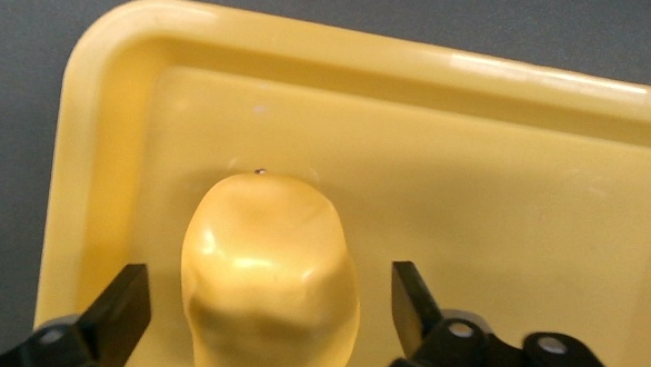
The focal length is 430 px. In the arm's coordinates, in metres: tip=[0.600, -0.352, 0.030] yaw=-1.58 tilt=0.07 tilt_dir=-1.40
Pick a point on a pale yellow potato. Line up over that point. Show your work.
Pale yellow potato: at (270, 285)
Going straight down, the gripper lands at: (271, 292)
Offset right in the picture ~ -0.001 m
Offset up in the picture ~ 0.011 m
Picture right, in the arm's axes = (cos(yaw), sin(yaw)) = (cos(-1.58), sin(-1.58)) = (-0.009, -1.000)
Picture up, in the arm's axes = (-sin(yaw), cos(yaw)) = (1.000, -0.009)
Move = offset right * picture right + offset up * picture up = -0.001 * (-0.009, -1.000) + 0.011 * (1.000, -0.009) = (0.011, 0.001) m
New position = tip + move = (0.600, -0.352) + (0.011, 0.001) = (0.611, -0.351) m
Length of the move = sqrt(0.011**2 + 0.001**2) = 0.011 m
Lined up before moving (within 0.02 m)? 0.011 < 0.02, so yes
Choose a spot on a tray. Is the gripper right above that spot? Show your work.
Tray: at (273, 37)
Going straight down, the gripper lands at: (271, 292)
Offset right in the picture ~ 0.003 m
Offset up in the picture ~ 0.098 m
Picture right, in the arm's axes = (cos(yaw), sin(yaw)) = (cos(-1.58), sin(-1.58)) = (-0.009, -1.000)
Picture up, in the arm's axes = (-sin(yaw), cos(yaw)) = (1.000, -0.009)
Move = offset right * picture right + offset up * picture up = 0.003 * (-0.009, -1.000) + 0.098 * (1.000, -0.009) = (0.098, -0.004) m
New position = tip + move = (0.600, -0.352) + (0.098, -0.004) = (0.698, -0.356) m
Length of the move = sqrt(0.098**2 + (-0.004)**2) = 0.098 m
Lined up (within 0.02 m)? 0.098 >= 0.02, so no
